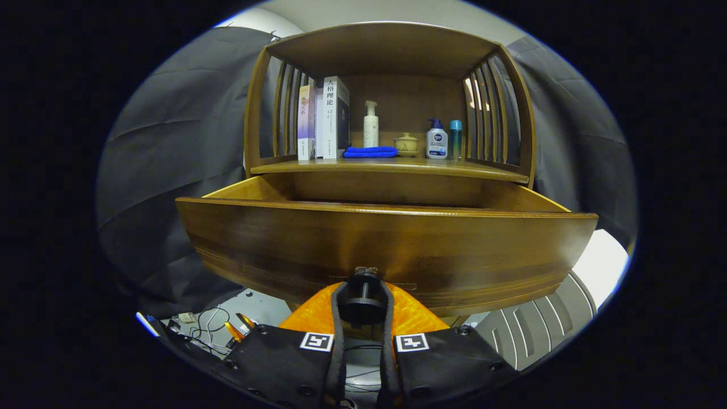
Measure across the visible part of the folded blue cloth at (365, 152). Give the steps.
True size ≈ 13.3 cm
Endpoints: (344, 152), (397, 152)
Apparent size = 397 − 344 = 53 px
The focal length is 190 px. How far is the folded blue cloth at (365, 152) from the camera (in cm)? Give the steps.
Depth = focal length × true size / apparent size = 190 × 13.3 / 53 = 47.7 cm
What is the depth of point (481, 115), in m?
0.36
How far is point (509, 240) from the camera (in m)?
0.12
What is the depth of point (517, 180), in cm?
23.9
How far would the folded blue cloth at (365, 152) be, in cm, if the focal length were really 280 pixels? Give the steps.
Depth = focal length × true size / apparent size = 280 × 13.3 / 53 = 70.3 cm
